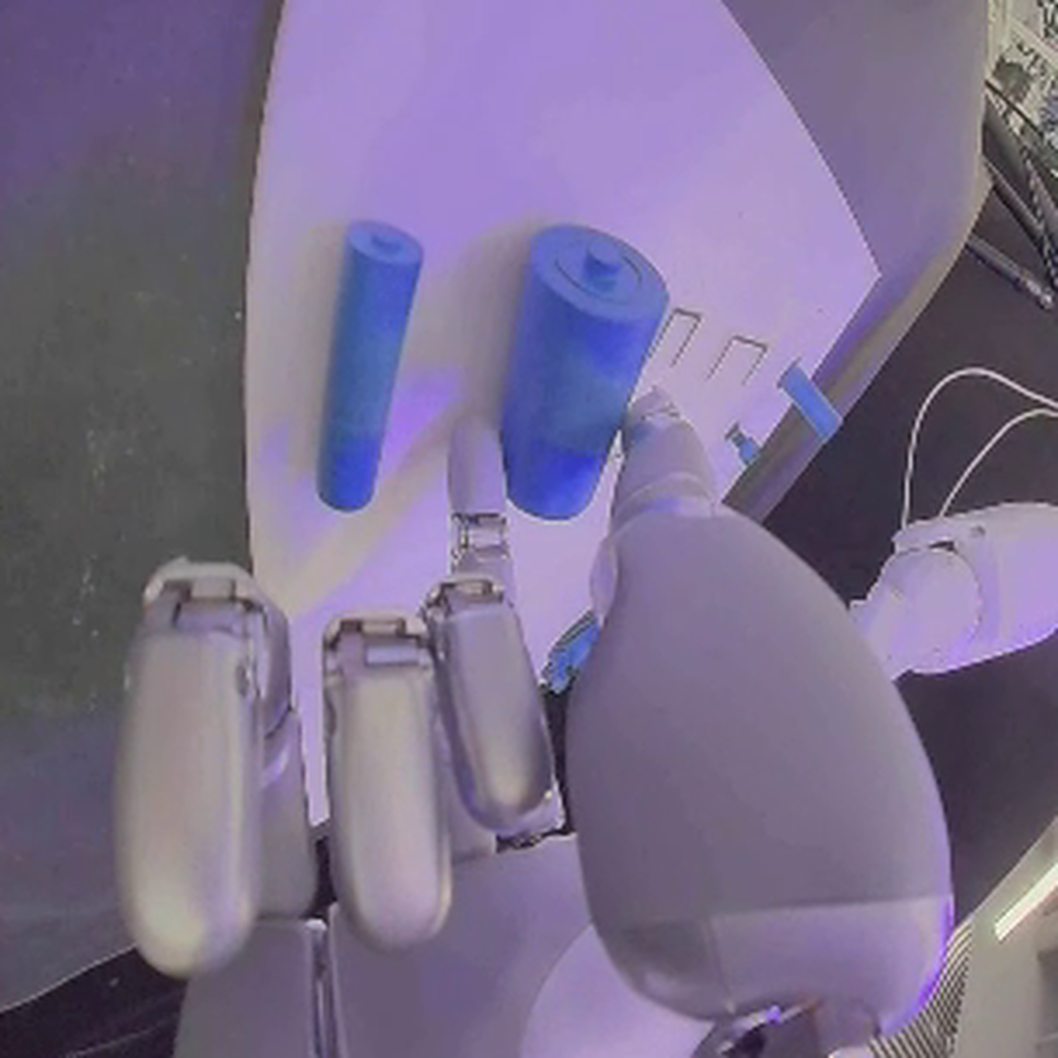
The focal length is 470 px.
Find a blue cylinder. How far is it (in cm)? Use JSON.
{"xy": [379, 265], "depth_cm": 7.1}
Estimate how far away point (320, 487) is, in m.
0.10
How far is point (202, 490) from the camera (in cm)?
9.2
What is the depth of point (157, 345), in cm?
6.5
